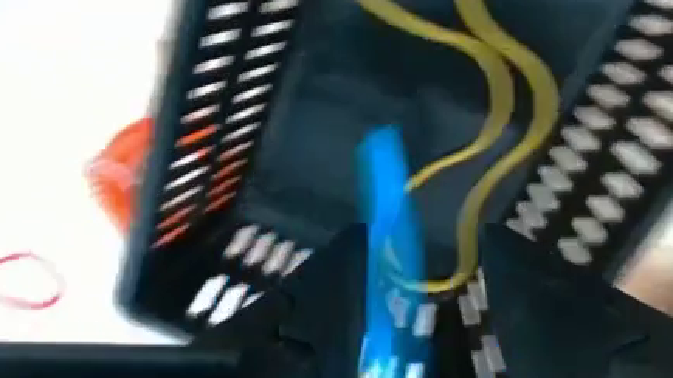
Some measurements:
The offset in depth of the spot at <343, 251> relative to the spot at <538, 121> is -0.060 m.
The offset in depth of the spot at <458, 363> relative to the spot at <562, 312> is 0.093 m.
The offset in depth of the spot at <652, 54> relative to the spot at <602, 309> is 0.051 m.
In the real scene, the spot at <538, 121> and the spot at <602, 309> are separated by 0.096 m, point to point.
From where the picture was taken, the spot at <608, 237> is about 0.113 m away.
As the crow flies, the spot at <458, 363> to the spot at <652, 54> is 0.106 m.
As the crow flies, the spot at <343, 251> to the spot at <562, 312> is 0.037 m.
